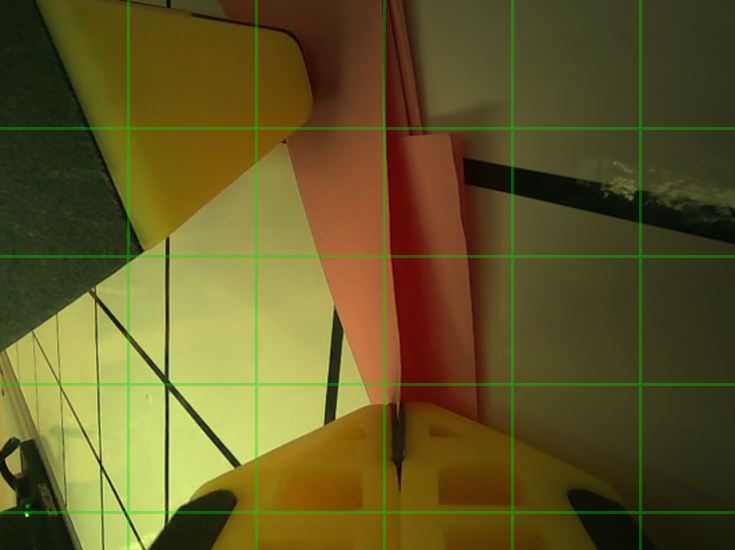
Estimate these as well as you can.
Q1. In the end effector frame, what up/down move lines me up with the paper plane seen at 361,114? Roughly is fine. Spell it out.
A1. five centimetres up

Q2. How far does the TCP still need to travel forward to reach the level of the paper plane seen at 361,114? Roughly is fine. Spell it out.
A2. three centimetres

